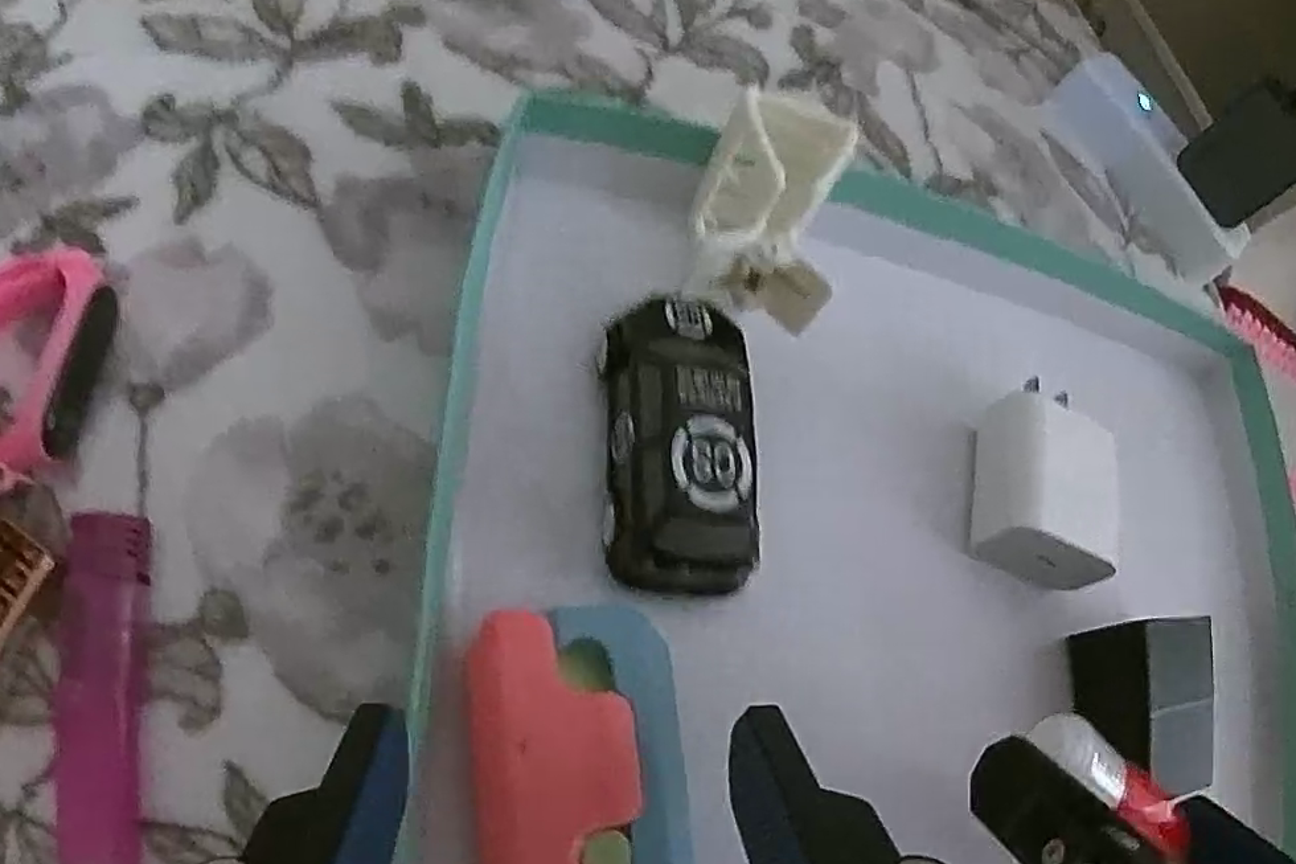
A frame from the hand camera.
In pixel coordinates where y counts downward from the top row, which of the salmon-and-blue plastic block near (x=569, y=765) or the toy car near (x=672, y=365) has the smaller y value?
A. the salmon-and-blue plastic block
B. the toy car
B
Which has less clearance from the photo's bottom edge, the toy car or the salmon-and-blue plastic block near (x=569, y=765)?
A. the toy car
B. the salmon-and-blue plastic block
B
